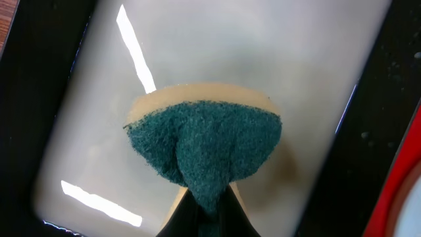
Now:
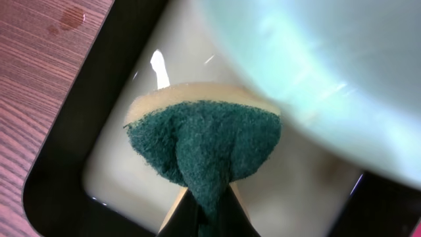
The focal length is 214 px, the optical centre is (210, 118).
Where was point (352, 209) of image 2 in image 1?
[318, 197]
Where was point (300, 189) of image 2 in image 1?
[263, 184]
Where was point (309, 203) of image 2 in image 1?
[274, 197]
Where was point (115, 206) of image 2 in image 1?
[72, 227]
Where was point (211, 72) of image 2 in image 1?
[154, 72]
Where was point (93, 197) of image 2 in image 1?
[46, 222]
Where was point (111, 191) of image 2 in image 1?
[65, 212]
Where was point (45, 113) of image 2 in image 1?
out of view
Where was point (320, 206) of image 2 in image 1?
[286, 199]
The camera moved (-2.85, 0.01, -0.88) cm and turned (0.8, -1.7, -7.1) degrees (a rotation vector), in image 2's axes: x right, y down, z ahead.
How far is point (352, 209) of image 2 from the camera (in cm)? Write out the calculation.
Same point in image 1: (318, 197)
Lens distortion: small
Without the rotation = (318, 197) rotated by (-0.8, 1.7, 7.1) degrees = (316, 215)
Shift in x = 316 - 352 = -36 px
Pixels from centre = 316 - 210 = 106 px
Depth = (focal length * move right - pixels from centre * move ahead) / shift = (214 * (-2.85) - 106 * (-0.88)) / (-36) = (-609.9 - (-93.28)) / (-36) = -516.62 / (-36) = 14.4 cm
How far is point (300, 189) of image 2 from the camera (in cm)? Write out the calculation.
Same point in image 1: (263, 184)
Lens distortion: small
Without the rotation = (263, 184) rotated by (-0.8, 1.7, 7.1) degrees = (261, 194)
Shift in x = 261 - 300 = -39 px
Pixels from centre = 261 - 210 = 51 px
Depth = (focal length * move right - pixels from centre * move ahead) / shift = (214 * (-2.85) - 51 * (-0.88)) / (-39) = (-609.9 - (-44.88)) / (-39) = -565.02 / (-39) = 14.5 cm
